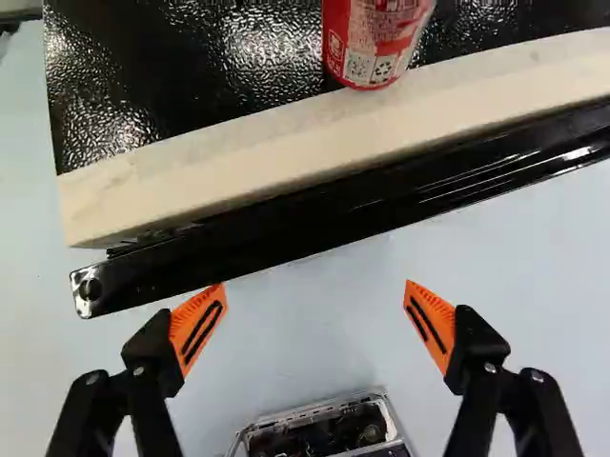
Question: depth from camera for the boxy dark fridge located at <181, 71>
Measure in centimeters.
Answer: 16.1 cm

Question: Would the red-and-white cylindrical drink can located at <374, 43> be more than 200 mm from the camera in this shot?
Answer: No

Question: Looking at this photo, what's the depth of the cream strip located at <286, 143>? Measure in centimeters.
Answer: 14.9 cm

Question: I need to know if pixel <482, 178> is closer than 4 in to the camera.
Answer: No

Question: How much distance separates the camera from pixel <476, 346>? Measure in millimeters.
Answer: 114 mm

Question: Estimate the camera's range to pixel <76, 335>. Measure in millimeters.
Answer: 932 mm

